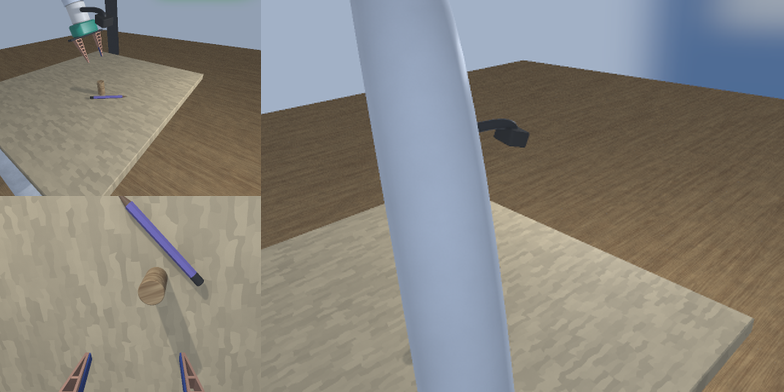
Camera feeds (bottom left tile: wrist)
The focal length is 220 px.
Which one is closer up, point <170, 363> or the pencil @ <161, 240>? The pencil @ <161, 240>
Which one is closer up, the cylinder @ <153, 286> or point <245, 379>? The cylinder @ <153, 286>
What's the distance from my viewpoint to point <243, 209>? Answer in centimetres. 22.5 centimetres
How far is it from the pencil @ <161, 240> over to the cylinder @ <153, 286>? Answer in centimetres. 5.9 centimetres
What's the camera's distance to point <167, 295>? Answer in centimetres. 27.6 centimetres
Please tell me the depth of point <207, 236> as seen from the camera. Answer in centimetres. 24.2 centimetres
